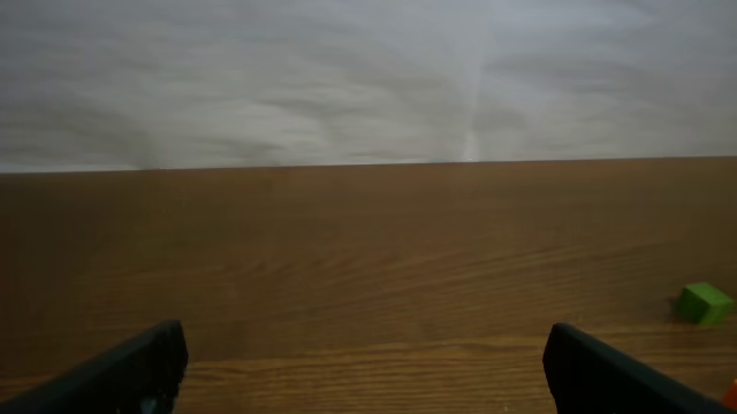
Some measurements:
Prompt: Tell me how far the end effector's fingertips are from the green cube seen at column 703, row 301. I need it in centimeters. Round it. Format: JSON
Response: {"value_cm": 39}

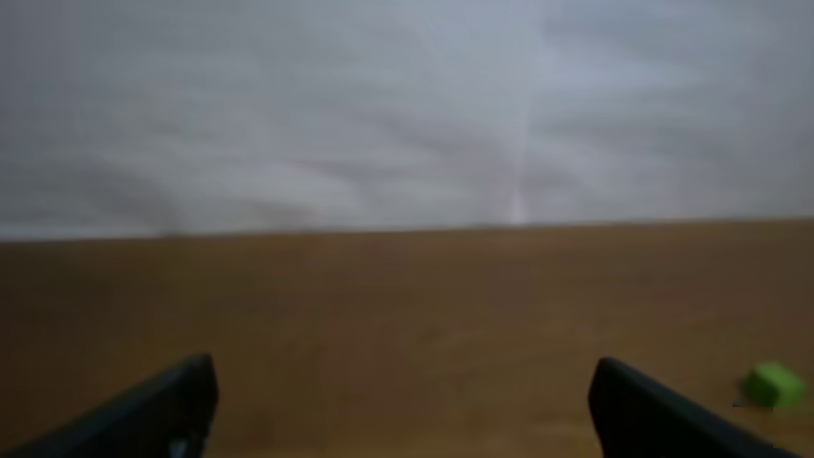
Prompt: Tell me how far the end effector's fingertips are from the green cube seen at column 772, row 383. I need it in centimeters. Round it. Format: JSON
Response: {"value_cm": 42}

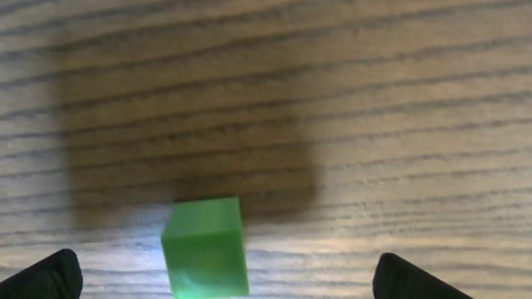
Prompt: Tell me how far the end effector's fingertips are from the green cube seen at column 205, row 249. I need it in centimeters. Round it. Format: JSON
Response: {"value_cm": 1}

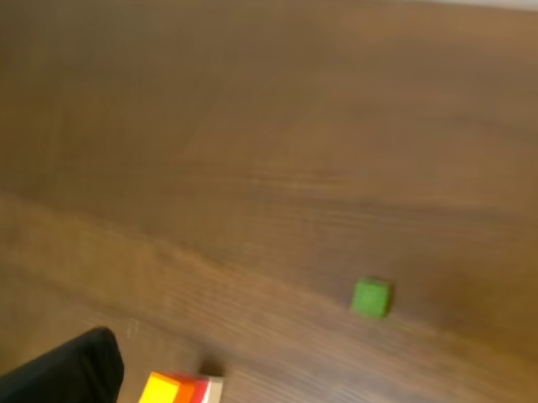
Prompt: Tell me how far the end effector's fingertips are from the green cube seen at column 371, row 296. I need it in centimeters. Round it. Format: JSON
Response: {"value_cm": 27}

